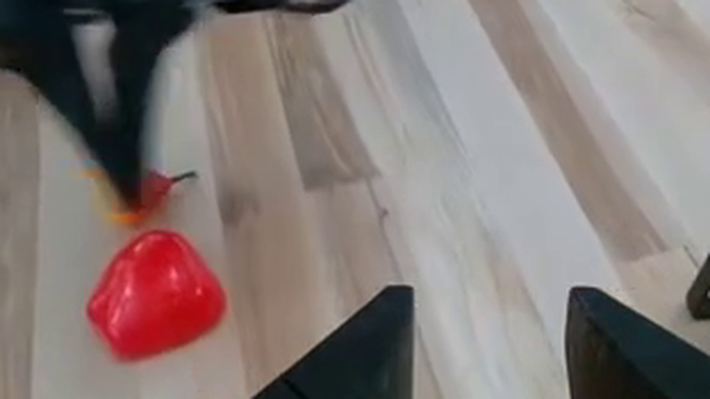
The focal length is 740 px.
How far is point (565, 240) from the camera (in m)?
0.361
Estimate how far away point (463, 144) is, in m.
0.401
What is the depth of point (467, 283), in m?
0.345
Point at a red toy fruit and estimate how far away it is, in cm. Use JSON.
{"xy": [155, 304], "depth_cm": 31.0}
